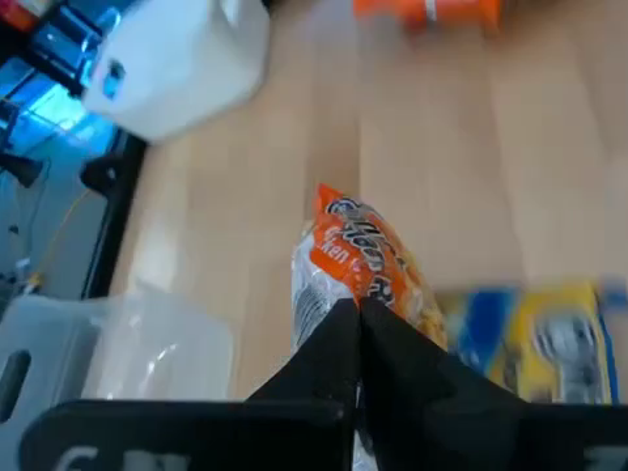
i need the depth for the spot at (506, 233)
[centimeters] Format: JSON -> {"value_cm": 22.4}
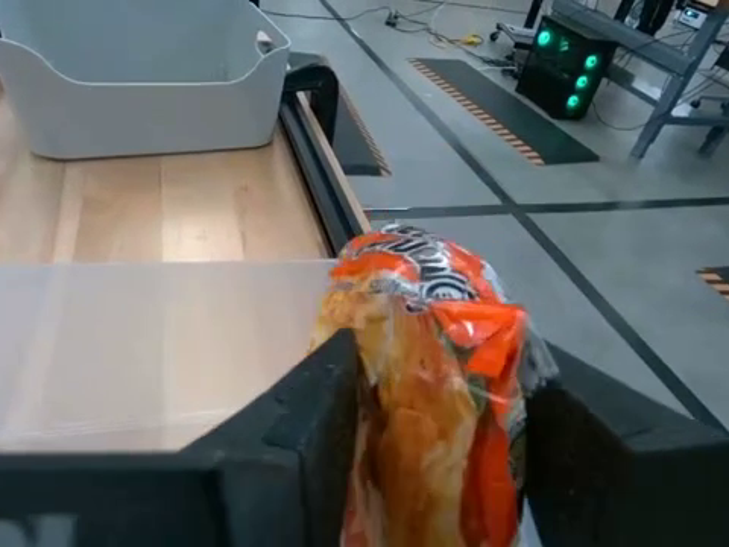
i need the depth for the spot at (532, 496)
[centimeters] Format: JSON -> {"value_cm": 8.3}
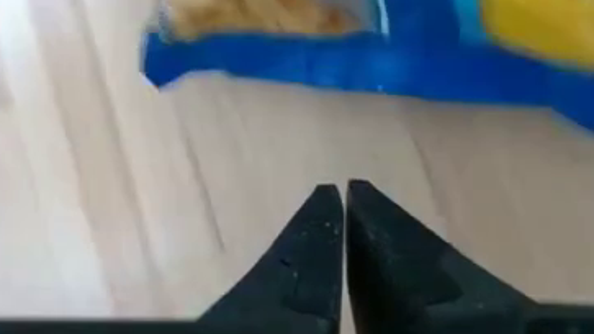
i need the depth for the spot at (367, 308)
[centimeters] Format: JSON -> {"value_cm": 9.1}
